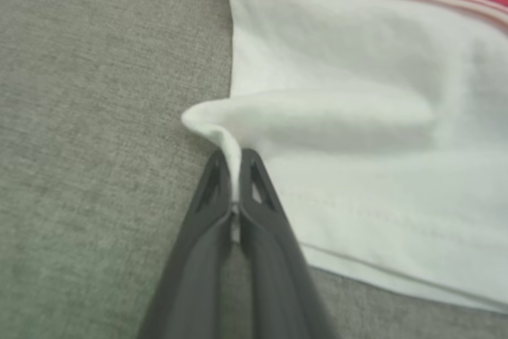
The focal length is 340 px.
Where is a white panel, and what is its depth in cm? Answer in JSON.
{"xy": [422, 174], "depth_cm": 10.3}
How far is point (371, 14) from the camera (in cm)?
11.0
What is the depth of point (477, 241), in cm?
9.7
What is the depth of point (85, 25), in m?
0.125
